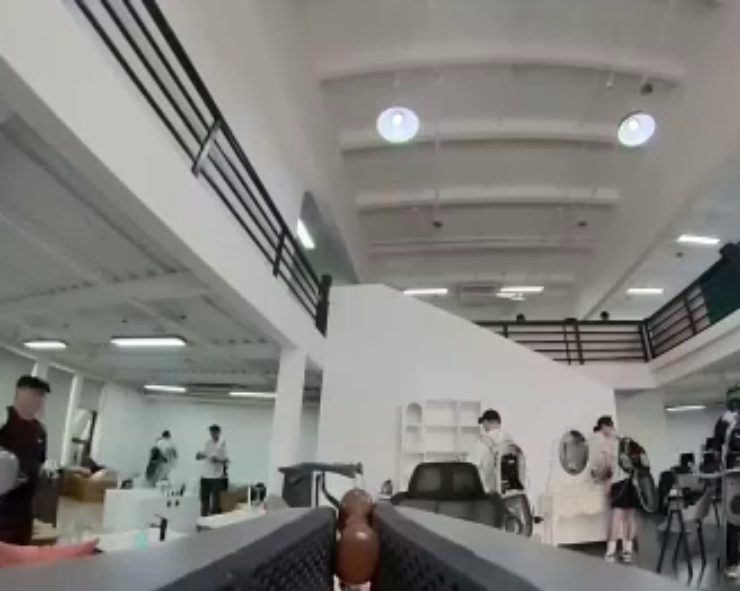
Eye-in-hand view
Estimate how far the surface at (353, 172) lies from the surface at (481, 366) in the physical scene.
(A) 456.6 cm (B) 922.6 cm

A

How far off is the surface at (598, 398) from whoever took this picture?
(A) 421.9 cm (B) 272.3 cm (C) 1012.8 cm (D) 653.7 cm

A

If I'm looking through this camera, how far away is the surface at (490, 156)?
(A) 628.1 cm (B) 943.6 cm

A

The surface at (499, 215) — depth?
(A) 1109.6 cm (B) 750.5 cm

B

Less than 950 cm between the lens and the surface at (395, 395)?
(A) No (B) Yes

B

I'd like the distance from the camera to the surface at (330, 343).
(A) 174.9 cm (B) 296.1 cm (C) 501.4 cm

C

